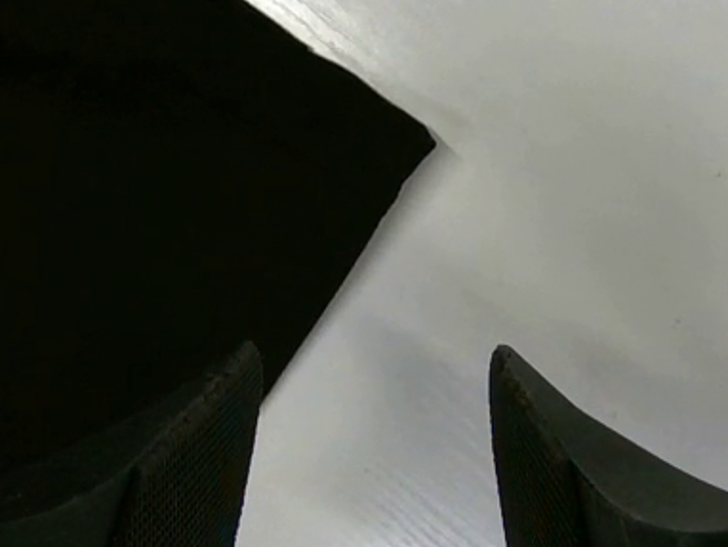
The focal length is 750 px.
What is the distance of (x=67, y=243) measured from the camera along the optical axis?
0.211 metres

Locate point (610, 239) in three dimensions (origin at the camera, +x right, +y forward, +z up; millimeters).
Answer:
(67, 199, 9)

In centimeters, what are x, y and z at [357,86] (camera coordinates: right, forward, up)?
(-0.2, 19.6, 4.9)

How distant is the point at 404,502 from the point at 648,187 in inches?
4.46

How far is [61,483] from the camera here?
0.082 metres

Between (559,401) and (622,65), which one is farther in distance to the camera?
(622,65)

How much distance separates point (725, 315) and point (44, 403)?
0.639ft

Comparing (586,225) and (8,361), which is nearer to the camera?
(586,225)

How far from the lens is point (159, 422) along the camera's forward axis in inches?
4.05

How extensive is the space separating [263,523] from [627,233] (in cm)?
13.5

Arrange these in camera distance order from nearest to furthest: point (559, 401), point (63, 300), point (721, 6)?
point (559, 401) → point (721, 6) → point (63, 300)

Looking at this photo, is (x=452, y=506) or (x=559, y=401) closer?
(x=559, y=401)

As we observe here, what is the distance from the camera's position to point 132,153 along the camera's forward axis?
0.204 m

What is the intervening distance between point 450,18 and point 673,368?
113 millimetres

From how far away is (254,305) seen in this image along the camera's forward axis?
0.210 metres

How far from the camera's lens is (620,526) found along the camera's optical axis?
0.061 metres

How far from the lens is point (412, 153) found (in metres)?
0.198

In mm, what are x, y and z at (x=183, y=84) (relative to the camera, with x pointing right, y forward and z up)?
(-47, 199, 50)

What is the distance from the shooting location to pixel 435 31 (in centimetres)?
19.1

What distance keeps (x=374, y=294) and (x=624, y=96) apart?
85mm

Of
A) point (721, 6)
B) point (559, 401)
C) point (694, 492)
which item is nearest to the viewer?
point (694, 492)

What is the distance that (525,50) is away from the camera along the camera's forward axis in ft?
0.624

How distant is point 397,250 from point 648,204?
6.9cm
